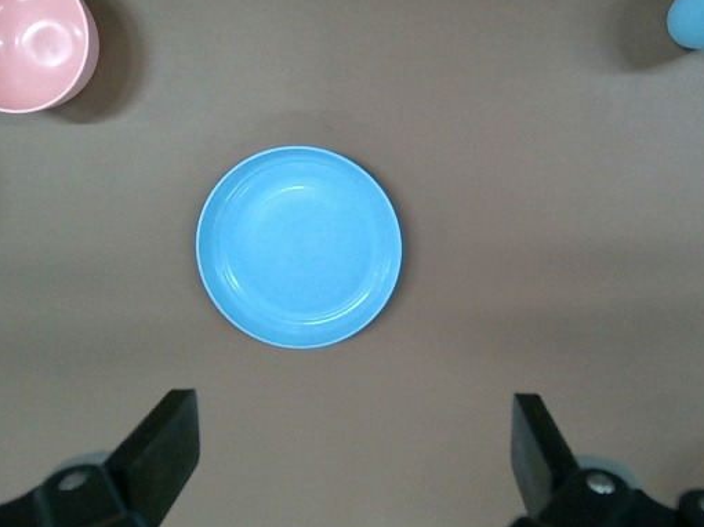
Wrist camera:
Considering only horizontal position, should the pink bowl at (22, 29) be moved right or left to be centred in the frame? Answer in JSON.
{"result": "right"}
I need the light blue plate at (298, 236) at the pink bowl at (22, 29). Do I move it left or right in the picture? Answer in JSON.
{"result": "left"}
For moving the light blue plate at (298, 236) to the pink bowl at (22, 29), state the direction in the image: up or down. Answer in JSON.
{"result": "up"}
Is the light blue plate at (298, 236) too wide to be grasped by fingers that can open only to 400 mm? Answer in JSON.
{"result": false}
